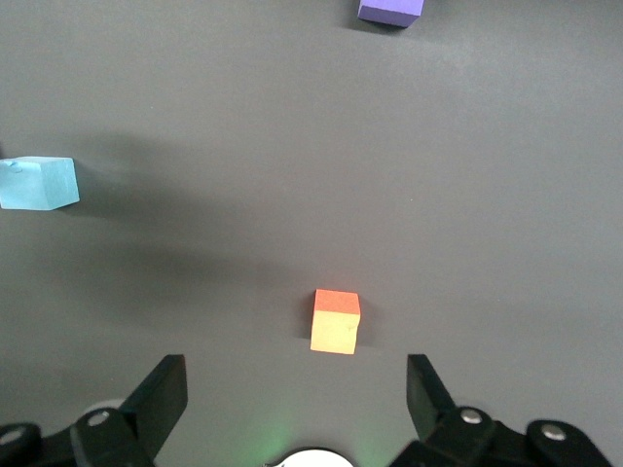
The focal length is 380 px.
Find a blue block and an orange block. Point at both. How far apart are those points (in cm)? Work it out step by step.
Blue block: pixel (39, 182), depth ≈ 45.2 cm
Orange block: pixel (336, 322), depth ≈ 49.6 cm
Offset in the image plane ≈ 40.4 cm
Depth offset = 49.6 − 45.2 = 4.4 cm
Total distance = √(offset in the image plane² + depth offset²) = √(40.4² + 4.4²) = 40.6 cm
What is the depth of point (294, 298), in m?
0.553
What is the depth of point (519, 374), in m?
0.583
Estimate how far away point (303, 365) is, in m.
0.590
